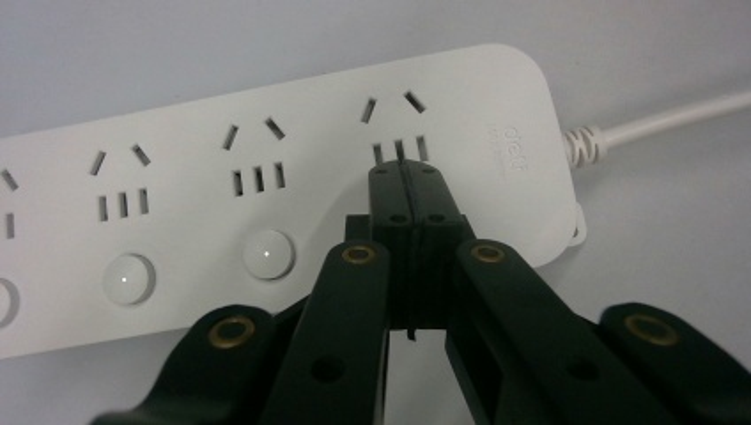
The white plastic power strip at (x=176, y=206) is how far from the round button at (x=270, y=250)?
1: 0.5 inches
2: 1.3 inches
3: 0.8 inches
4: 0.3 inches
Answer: 2
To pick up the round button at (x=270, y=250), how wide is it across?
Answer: 0.6 inches.
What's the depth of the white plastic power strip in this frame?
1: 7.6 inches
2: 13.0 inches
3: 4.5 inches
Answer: 3
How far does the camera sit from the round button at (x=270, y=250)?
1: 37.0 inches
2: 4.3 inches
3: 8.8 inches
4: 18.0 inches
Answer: 2
